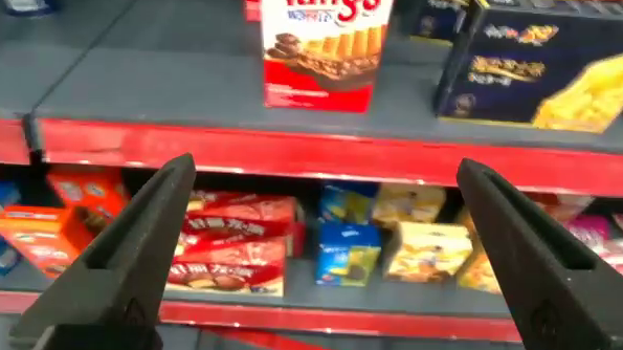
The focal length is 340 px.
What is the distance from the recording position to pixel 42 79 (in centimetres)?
31.0

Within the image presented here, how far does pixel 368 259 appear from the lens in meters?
0.523

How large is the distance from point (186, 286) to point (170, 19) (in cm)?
38.1

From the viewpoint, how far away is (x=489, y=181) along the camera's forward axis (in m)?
0.106

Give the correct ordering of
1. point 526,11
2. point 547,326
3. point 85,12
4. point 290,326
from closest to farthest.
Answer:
point 547,326, point 526,11, point 85,12, point 290,326

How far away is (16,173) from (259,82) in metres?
0.606

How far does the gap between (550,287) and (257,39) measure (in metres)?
0.373

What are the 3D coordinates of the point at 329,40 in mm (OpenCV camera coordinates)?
(13, -100, 254)

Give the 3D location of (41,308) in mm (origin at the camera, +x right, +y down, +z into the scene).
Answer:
(-52, 26, 64)

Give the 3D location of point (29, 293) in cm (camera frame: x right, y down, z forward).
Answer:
(-53.3, 22.5, 63.0)

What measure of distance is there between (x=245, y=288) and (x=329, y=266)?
5.36 inches

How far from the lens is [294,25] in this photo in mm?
245

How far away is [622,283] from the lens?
0.240ft

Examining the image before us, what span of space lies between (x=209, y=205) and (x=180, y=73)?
0.859 ft

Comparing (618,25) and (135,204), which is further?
(618,25)

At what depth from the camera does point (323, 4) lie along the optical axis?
0.236 meters

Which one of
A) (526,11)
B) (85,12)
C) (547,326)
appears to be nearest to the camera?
(547,326)

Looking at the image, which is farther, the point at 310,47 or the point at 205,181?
the point at 205,181

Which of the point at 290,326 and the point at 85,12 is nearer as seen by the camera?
the point at 85,12

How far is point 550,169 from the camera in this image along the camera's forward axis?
0.308m

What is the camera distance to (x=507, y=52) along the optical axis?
264 millimetres

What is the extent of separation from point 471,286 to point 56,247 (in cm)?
73.0

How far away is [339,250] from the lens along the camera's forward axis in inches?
20.00
